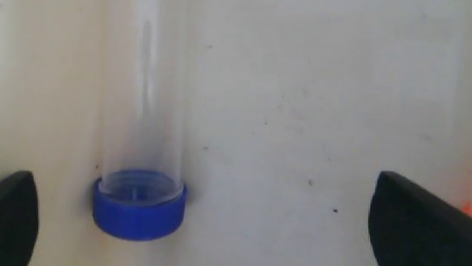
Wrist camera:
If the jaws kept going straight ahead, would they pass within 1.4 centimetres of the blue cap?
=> No.
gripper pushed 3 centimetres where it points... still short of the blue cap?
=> No.
